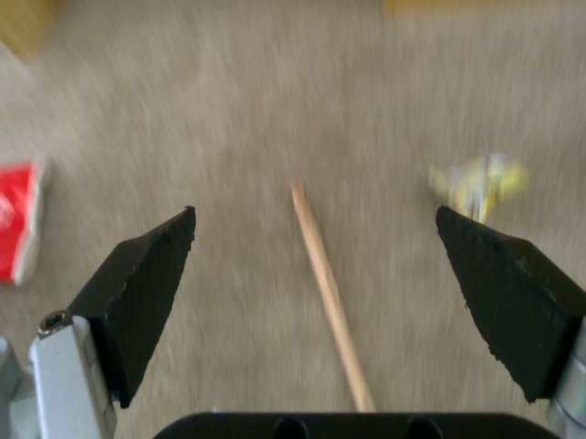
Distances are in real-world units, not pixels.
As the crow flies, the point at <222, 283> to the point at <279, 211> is 3.7 inches.
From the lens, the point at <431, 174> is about 14.3 inches away.
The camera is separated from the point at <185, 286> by 13.6 inches.
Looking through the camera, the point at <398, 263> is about 13.0 inches away.
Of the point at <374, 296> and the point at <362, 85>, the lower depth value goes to the point at <374, 296>.
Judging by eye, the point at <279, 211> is 14.4 inches from the camera.
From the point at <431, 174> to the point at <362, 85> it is 5.3 inches.
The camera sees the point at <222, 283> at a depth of 13.5 inches.
